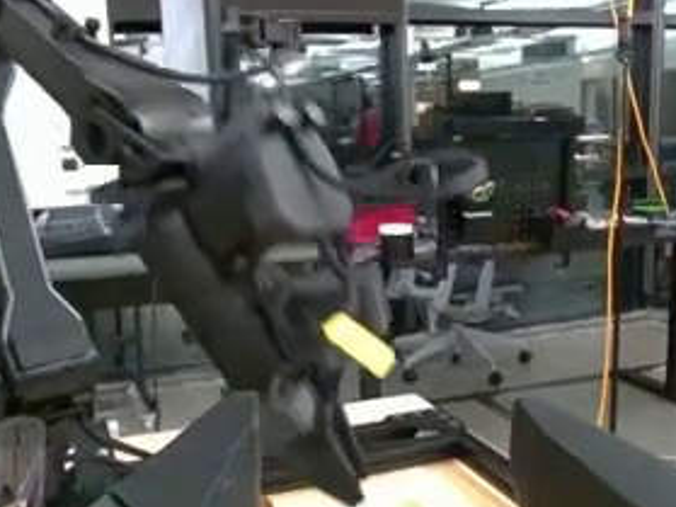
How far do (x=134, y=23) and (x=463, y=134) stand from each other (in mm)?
1633

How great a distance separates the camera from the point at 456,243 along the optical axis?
2385 mm

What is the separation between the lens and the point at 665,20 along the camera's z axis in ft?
13.861

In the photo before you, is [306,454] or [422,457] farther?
[422,457]

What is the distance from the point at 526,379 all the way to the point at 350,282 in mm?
3346

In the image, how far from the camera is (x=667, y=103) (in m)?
4.421

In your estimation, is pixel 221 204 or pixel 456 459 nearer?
pixel 221 204

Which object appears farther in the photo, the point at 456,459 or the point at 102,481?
the point at 456,459

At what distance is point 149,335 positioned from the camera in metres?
3.396

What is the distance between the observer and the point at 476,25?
3.770 metres

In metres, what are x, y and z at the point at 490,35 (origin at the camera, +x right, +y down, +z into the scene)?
(0.733, -1.044, 3.817)

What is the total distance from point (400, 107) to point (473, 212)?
4.599ft

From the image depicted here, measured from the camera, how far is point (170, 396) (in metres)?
3.316

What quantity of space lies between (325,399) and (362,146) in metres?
3.266

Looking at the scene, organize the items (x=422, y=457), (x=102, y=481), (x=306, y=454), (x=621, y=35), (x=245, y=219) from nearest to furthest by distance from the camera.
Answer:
(x=245, y=219) < (x=306, y=454) < (x=102, y=481) < (x=422, y=457) < (x=621, y=35)

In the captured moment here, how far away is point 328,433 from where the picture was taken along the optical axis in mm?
448

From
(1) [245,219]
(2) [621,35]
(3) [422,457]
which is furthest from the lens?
(2) [621,35]

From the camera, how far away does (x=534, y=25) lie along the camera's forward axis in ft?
12.649

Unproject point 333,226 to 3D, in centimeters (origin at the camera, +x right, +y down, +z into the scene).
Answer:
(-0.3, -1.4, 42.1)

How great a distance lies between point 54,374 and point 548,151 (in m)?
2.117

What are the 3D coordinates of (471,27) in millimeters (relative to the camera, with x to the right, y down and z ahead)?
(632, -1066, 3770)

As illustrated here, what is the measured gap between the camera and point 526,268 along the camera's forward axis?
3848 mm

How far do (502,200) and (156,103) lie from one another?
2041mm
